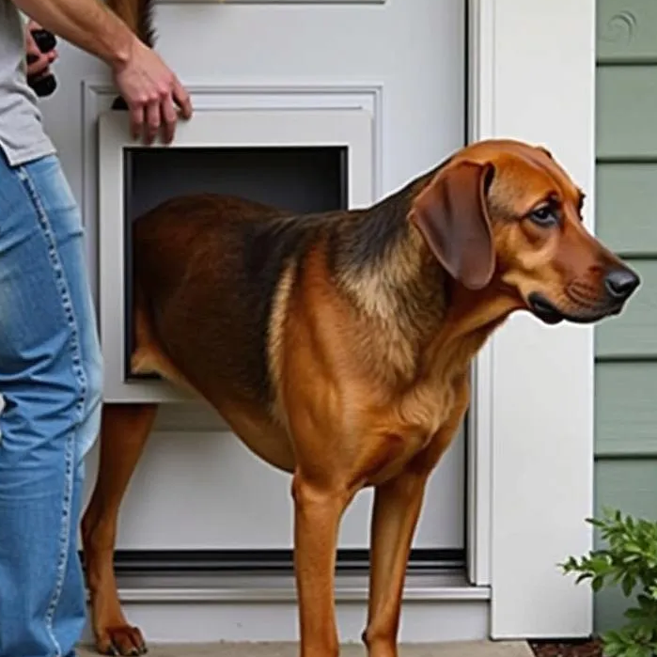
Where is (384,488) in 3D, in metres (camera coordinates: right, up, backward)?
(0.10, -0.28, -3.56)

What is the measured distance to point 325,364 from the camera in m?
3.35

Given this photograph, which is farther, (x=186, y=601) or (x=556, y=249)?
(x=186, y=601)

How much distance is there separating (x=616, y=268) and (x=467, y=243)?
0.78ft

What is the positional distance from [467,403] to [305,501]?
1.14 ft

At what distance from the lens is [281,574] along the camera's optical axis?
13.5 feet

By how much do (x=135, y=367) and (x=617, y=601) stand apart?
107cm

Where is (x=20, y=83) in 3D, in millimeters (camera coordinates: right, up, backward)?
(-485, 386, -3133)

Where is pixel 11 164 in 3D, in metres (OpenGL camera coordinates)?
(-0.49, 0.25, -3.08)

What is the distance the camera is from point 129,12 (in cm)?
385

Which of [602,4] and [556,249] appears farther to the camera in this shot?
[602,4]

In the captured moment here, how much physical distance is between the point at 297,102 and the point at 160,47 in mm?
296

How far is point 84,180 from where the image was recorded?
13.2 ft

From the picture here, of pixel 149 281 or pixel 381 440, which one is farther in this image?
pixel 149 281

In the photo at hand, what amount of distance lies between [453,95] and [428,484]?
2.61 ft

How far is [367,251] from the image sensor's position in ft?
11.0

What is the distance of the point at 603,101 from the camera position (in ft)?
12.9

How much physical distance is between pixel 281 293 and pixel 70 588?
2.09 ft

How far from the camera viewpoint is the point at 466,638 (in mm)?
4026

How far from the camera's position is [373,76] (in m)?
4.02

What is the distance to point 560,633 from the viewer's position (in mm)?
3987
